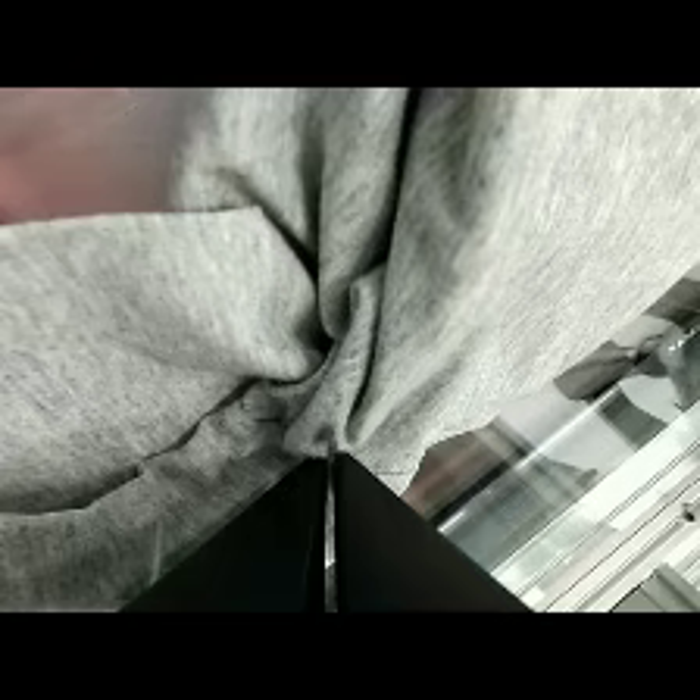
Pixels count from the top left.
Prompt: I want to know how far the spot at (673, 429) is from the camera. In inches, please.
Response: around 13.3 inches

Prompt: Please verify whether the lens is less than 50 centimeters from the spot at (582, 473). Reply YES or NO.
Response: YES

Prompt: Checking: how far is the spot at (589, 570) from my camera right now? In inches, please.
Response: around 15.2 inches

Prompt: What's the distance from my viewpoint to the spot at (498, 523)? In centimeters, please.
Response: around 30.3 centimeters

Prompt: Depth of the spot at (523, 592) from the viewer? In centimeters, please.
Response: around 35.0 centimeters

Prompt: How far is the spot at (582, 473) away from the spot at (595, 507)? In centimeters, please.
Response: around 3.4 centimeters

